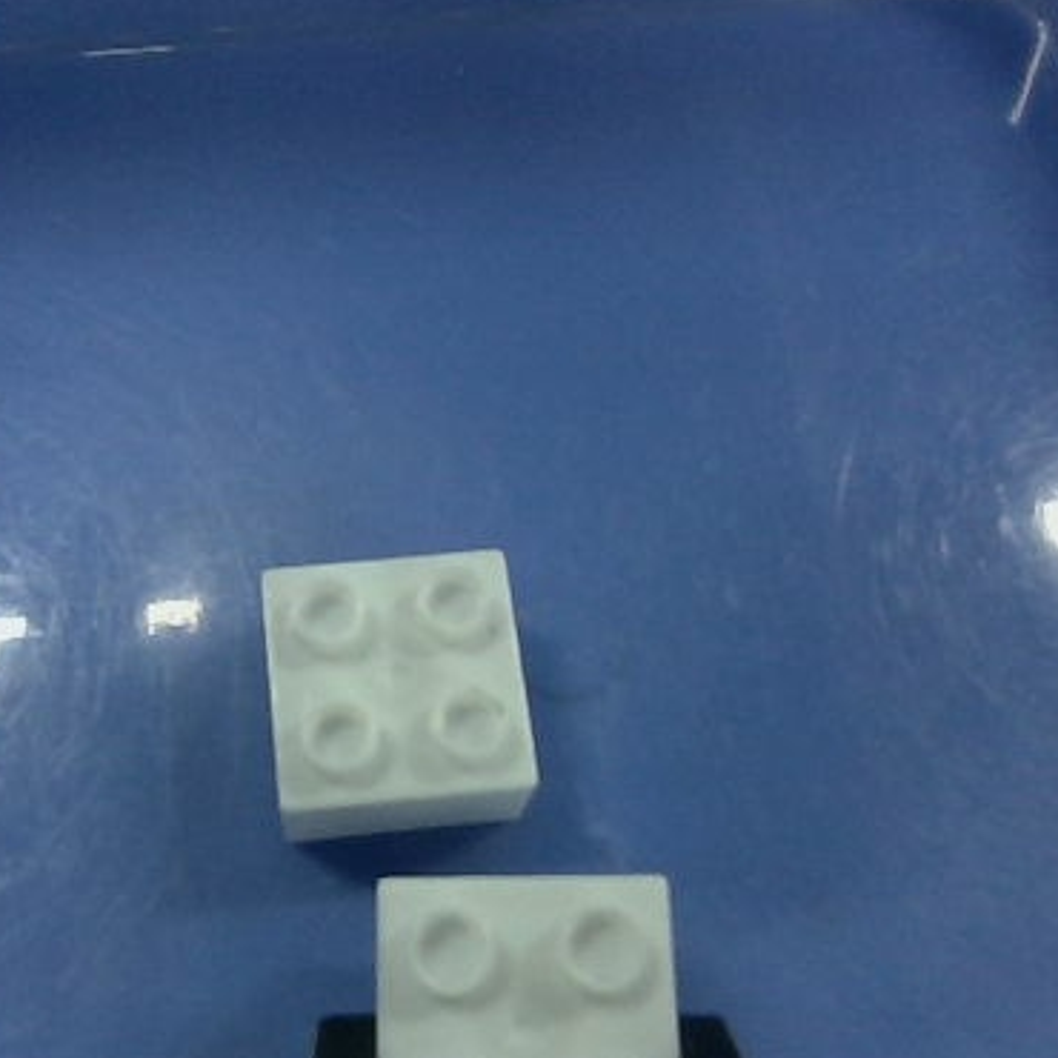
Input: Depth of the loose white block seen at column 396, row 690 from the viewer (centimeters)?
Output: 16.4 centimeters
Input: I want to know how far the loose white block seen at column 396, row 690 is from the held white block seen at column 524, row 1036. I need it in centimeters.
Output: 4.5 centimeters
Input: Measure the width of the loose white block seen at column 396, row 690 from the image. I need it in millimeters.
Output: 31 millimeters
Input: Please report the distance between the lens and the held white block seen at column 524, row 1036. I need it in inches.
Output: 5.5 inches
